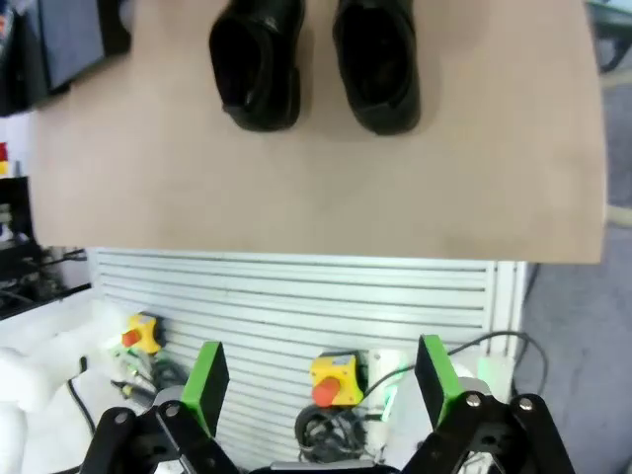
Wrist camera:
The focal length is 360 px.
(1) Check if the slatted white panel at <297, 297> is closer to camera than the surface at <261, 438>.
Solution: Yes
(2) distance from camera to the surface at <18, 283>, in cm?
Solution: 235.4 centimeters
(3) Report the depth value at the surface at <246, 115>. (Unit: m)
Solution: 0.346 meters
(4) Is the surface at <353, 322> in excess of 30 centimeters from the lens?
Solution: Yes
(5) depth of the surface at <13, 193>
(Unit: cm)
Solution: 143.9 centimeters
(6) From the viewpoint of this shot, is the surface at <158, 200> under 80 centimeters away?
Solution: Yes
